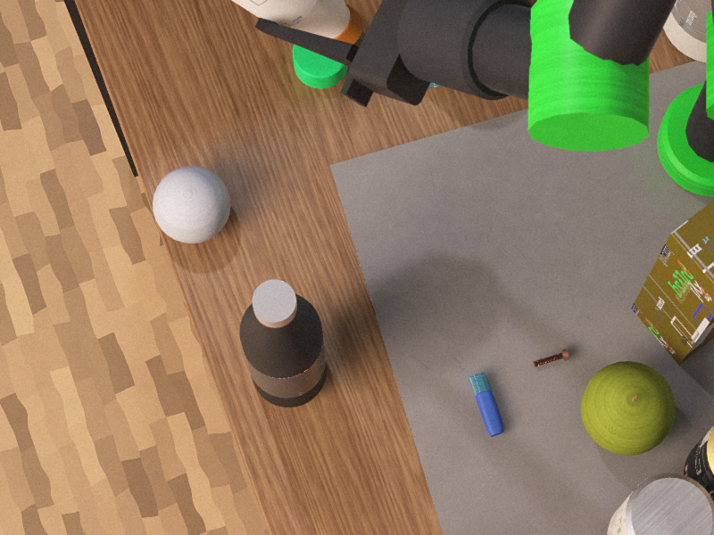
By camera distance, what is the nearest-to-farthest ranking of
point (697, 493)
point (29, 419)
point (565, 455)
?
point (697, 493) < point (565, 455) < point (29, 419)

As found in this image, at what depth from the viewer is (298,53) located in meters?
1.605

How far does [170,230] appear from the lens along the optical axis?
1.554 meters

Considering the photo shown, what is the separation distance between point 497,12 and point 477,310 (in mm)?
465

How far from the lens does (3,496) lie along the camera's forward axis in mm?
2189

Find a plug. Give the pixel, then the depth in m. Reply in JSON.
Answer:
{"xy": [487, 405], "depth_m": 1.543}

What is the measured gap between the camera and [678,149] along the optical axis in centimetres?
157.0

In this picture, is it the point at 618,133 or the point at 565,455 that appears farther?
the point at 565,455

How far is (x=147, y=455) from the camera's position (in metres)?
2.199

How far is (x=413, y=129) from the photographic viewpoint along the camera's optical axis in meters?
1.617

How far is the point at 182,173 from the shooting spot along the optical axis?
1.552 meters

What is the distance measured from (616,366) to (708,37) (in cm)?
26.2

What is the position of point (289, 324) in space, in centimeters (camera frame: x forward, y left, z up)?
(136.2, 4.6, -3.9)

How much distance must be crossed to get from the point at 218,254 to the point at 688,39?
0.418 metres

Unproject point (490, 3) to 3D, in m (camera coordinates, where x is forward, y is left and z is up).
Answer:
(1.148, -0.078, 0.154)

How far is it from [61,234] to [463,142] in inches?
30.85

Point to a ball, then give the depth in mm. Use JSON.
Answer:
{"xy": [191, 204], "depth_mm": 1539}

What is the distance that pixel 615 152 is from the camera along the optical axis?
1.607 meters

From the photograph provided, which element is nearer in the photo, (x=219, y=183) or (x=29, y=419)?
(x=219, y=183)
